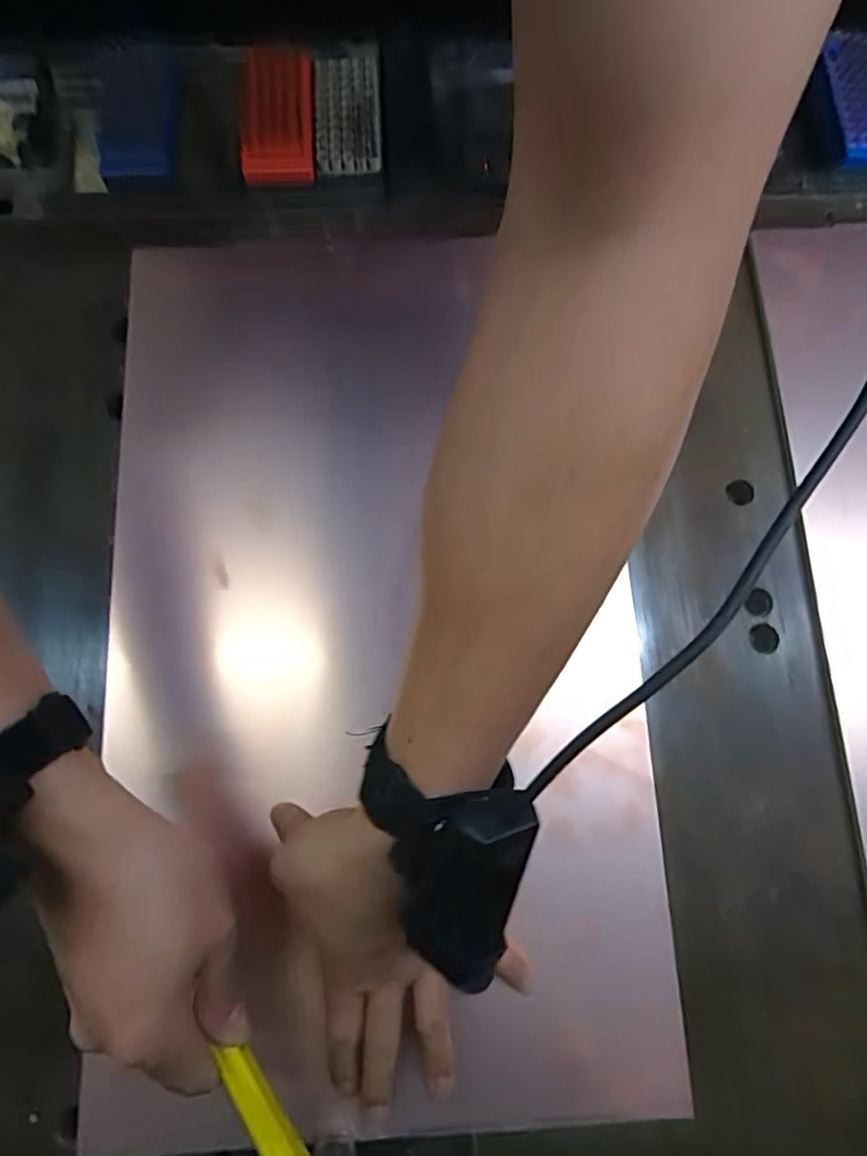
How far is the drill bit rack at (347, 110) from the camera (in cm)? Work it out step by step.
Edges: (345, 49), (349, 176)
True size ≈ 10.3 cm
Size in pixels = √((349 − 345)² + (176 − 49)²) = 127 px
Focal length ≈ 610 px
Distance from the camera = focal length × true size / size in pixels = 610 × 10.3 / 127 = 49.5 cm
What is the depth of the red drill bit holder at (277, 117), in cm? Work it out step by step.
Edges: (273, 47), (278, 185)
True size ≈ 10.9 cm
Size in pixels = √((278 − 273)² + (185 − 47)²) = 138 px
Distance from the camera = focal length × true size / size in pixels = 610 × 10.9 / 138 = 48.2 cm
